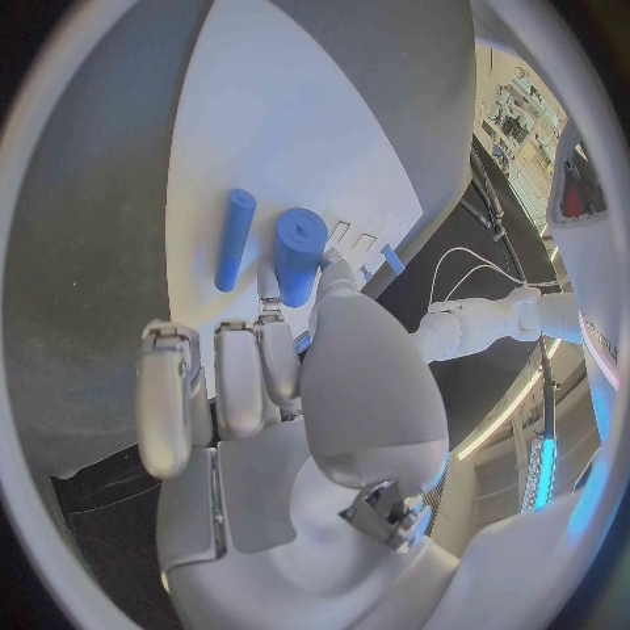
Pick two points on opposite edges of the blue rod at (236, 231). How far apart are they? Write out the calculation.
True size ≈ 4.9 cm
Opposite edges: (226, 292), (243, 191)
Size in the image = √((243 − 226)² + (292 − 191)²) = 102 px
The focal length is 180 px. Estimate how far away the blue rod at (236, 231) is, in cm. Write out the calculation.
Distance = focal length × true size / size in the image = 180 × 4.9 / 102 = 8.6 cm
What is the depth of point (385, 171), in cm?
12.8
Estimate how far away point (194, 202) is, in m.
0.07
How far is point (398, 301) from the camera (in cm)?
70.3
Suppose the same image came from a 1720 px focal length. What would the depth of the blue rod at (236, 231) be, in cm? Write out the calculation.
Distance = focal length × true size / size in the image = 1720 × 4.9 / 102 = 82.6 cm
